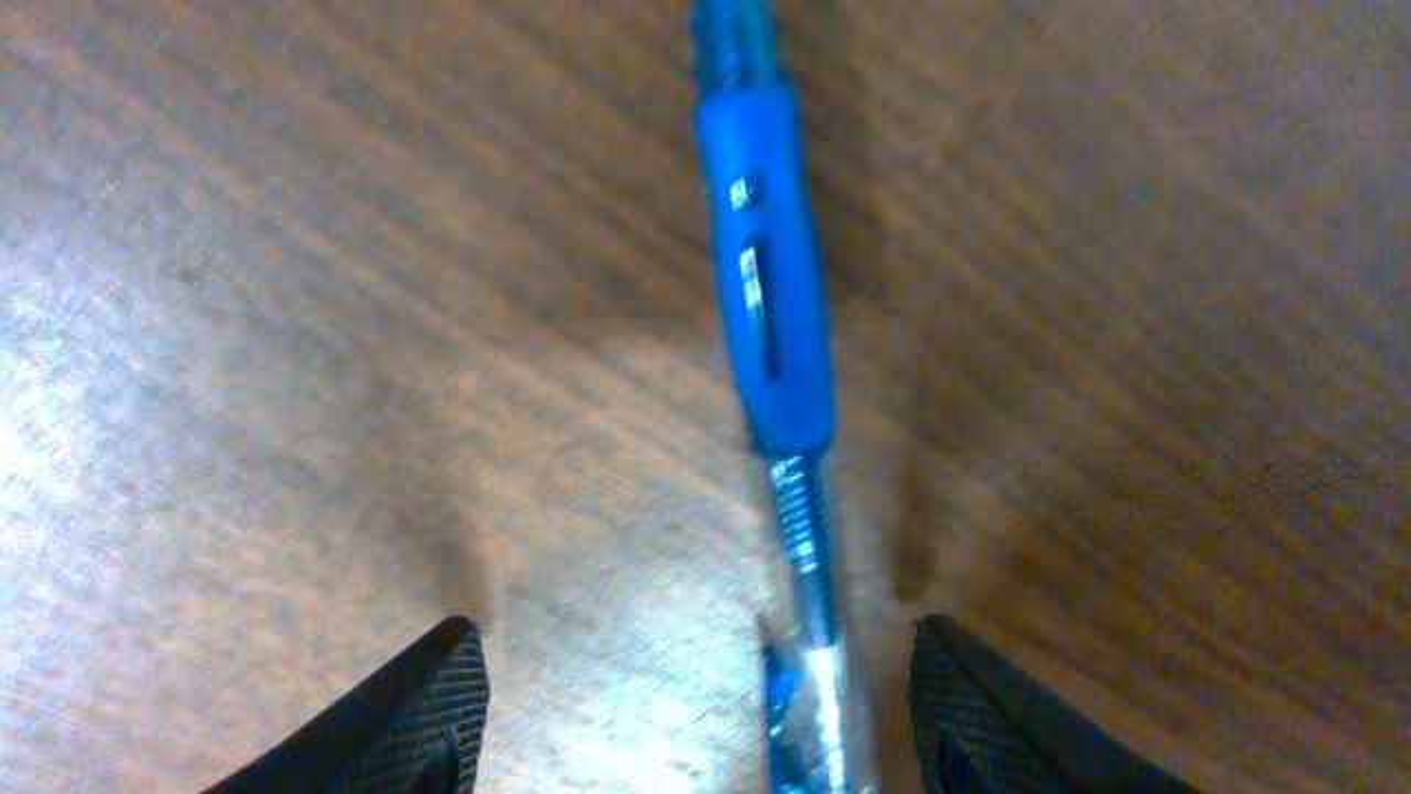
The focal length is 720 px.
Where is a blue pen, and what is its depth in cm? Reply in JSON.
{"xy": [746, 111], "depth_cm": 7.5}
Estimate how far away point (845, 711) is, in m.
0.102
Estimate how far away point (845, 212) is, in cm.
8.9
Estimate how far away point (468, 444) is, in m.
0.094
